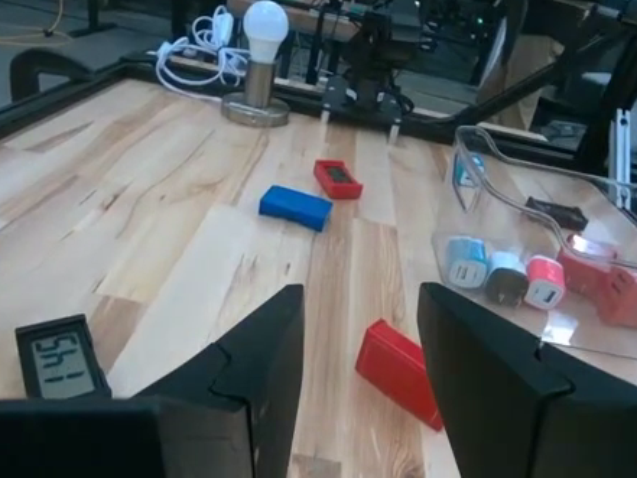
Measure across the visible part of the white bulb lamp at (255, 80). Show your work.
Real span ≈ 15.8 cm
Edges: (255, 2), (255, 126)
Apparent span = 126 − 2 = 124 px
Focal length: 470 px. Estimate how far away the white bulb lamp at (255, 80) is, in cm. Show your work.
Distance from the camera = focal length × real span / apparent span = 470 × 15.8 / 124 = 59.9 cm
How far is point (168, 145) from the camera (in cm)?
53.2
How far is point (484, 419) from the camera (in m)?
0.074
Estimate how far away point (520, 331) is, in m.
0.078
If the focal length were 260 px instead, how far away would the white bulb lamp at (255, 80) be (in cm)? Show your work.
Distance from the camera = focal length × real span / apparent span = 260 × 15.8 / 124 = 33.1 cm
